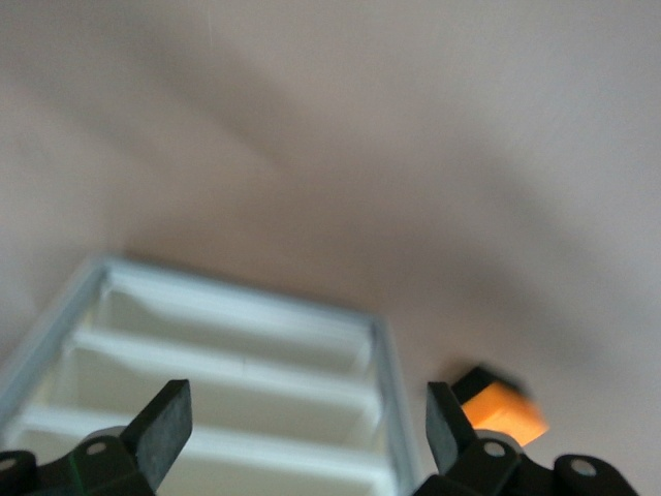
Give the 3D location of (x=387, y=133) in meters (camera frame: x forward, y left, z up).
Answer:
(0.307, -0.041, 0.091)

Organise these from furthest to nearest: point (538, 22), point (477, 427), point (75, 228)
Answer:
point (477, 427)
point (75, 228)
point (538, 22)

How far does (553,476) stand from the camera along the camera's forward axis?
100 mm

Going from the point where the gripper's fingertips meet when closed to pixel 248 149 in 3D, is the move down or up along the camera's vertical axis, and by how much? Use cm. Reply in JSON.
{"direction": "up", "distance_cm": 14.3}

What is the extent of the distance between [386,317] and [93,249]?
0.951 feet

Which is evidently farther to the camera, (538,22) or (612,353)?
(612,353)

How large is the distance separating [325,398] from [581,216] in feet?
0.90

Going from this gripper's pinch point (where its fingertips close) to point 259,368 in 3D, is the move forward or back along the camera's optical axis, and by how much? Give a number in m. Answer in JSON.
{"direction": "forward", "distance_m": 0.165}

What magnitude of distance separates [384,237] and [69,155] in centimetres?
26.7

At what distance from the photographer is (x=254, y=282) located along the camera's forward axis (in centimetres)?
39.0

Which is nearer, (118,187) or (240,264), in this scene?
(118,187)

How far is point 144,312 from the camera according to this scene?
36.9cm

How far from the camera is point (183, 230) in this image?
356 millimetres

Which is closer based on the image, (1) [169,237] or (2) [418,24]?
(2) [418,24]

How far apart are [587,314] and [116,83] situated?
0.48 meters

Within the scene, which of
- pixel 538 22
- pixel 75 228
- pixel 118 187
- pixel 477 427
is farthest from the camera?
pixel 477 427

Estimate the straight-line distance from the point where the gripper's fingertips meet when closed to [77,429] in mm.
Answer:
178

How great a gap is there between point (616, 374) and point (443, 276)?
271 millimetres

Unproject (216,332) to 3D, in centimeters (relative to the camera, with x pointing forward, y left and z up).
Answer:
(38.9, 11.4, -7.8)

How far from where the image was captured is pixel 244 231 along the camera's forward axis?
0.36 metres

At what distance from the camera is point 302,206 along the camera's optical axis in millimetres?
342

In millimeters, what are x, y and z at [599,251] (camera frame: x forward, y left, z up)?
(369, -247, 1)

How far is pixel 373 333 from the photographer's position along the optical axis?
1.328ft

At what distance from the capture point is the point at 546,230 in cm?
35.6

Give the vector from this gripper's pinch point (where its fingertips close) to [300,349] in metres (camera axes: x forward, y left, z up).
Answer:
(0.243, 0.024, -0.037)

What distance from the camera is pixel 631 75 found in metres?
0.28

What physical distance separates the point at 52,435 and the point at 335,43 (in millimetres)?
312
